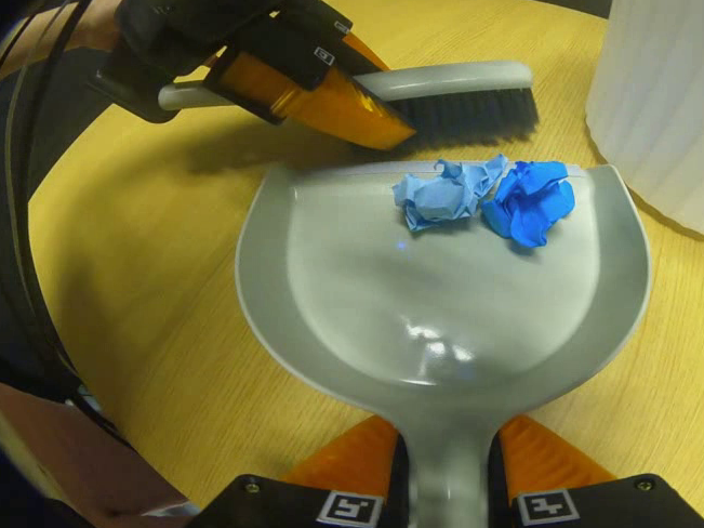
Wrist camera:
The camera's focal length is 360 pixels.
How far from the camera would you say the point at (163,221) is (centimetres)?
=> 27.7 centimetres
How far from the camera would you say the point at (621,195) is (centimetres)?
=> 14.0 centimetres
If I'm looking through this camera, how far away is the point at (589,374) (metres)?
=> 0.108 metres
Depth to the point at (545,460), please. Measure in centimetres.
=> 8.4 centimetres
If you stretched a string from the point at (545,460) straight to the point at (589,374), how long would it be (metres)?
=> 0.047 metres
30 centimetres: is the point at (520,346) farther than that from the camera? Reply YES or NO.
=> NO
